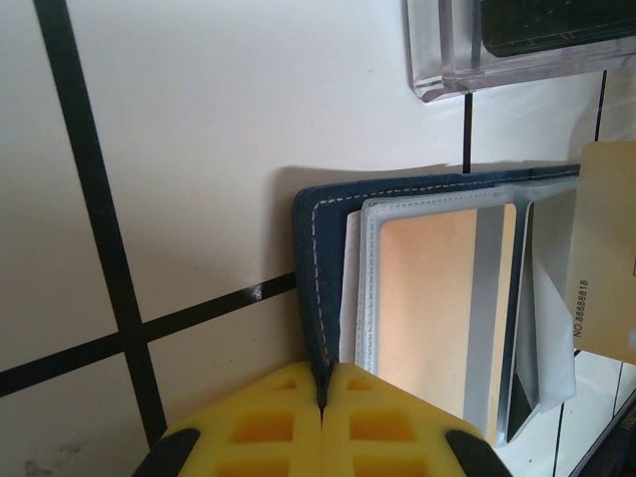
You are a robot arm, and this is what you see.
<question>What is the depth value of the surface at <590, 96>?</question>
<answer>6.4 inches</answer>
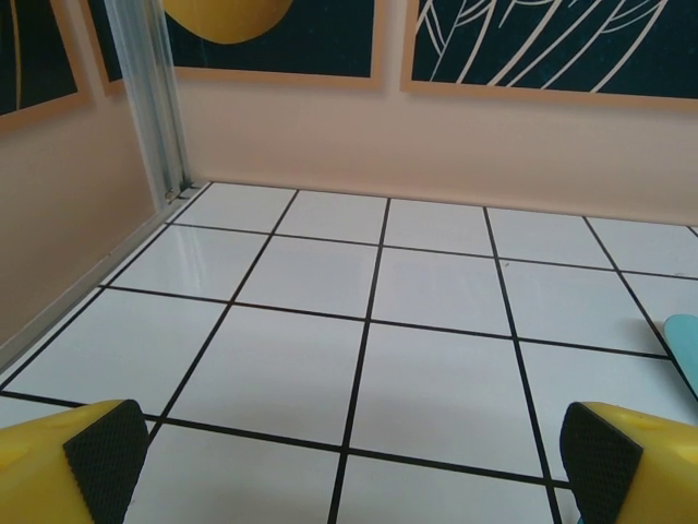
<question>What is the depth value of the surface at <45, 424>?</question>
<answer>3.1 inches</answer>
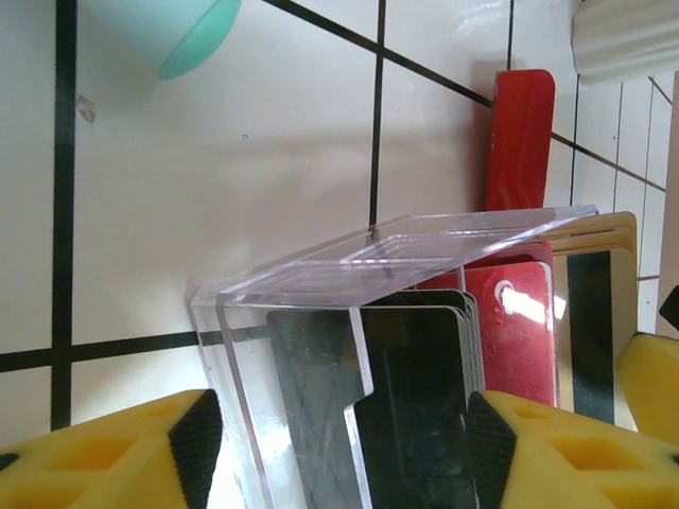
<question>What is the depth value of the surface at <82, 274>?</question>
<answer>3.8 inches</answer>
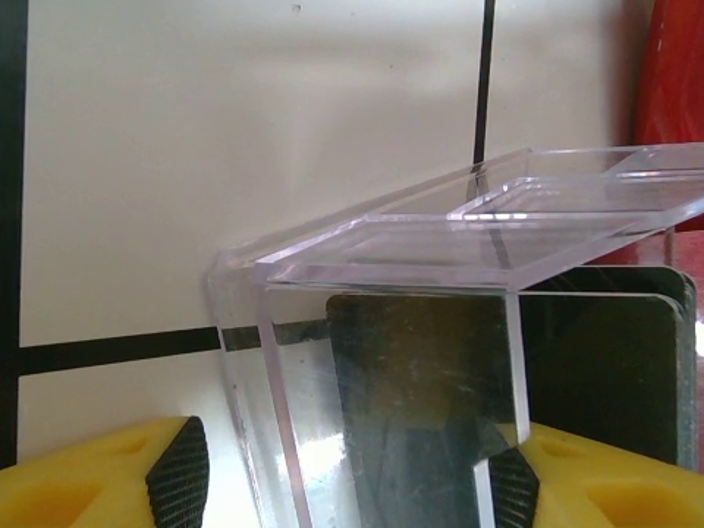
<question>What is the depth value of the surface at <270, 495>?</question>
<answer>4.3 inches</answer>
